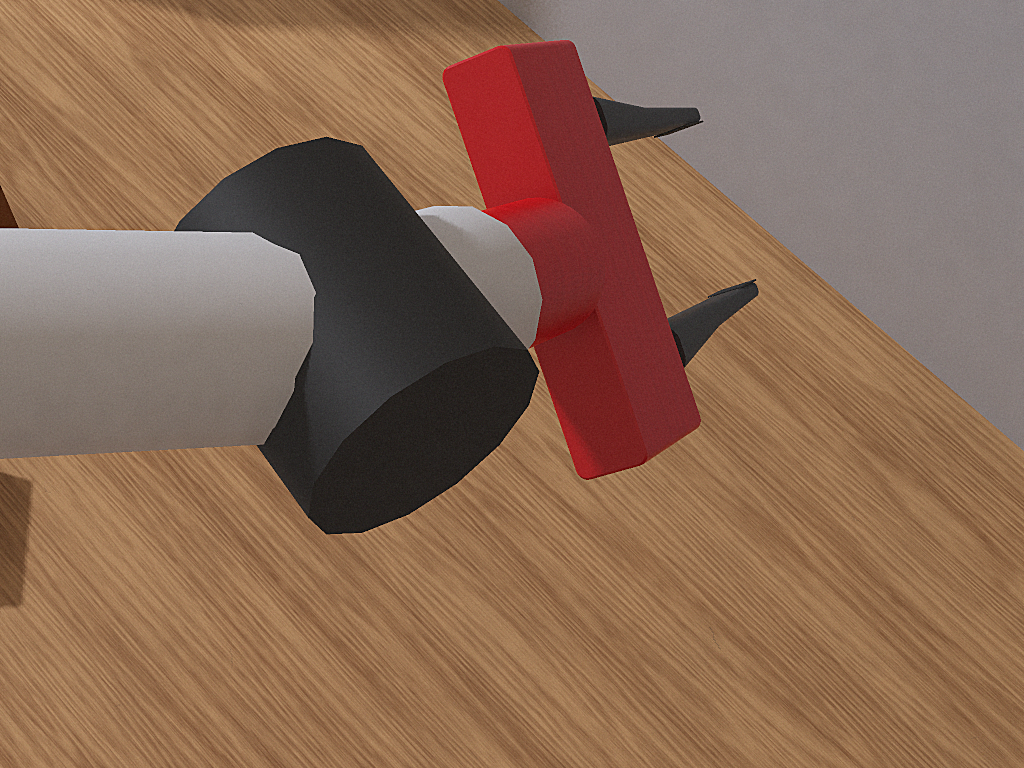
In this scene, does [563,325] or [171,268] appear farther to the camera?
[563,325]

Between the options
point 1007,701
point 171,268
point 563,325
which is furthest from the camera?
point 1007,701

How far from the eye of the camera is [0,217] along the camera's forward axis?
1037mm

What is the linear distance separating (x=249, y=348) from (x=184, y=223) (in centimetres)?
5.0

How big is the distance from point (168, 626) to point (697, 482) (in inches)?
11.38

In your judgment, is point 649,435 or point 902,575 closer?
point 649,435

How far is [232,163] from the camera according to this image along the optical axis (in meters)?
1.132

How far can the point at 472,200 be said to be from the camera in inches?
44.02

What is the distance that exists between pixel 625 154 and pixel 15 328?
727 mm

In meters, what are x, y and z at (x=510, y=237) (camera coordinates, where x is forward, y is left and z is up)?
(0.568, 0.000, 0.043)

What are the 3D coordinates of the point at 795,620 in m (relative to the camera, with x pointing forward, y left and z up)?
(0.995, -0.147, -0.122)

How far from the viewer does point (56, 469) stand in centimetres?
103.9

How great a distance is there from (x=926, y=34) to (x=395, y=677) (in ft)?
1.346

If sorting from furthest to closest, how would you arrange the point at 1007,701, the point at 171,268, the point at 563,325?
the point at 1007,701, the point at 563,325, the point at 171,268

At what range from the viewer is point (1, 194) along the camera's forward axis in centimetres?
102.7

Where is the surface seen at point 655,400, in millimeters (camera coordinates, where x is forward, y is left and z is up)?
(659, -49, -6)

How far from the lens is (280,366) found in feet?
1.573

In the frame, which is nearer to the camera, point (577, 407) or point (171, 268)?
point (171, 268)

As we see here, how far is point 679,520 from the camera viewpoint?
3.354ft

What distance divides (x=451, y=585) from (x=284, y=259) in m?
0.537

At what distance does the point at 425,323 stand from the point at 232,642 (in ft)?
1.786

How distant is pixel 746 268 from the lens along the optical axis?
109.5cm

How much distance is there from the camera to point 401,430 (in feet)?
1.609
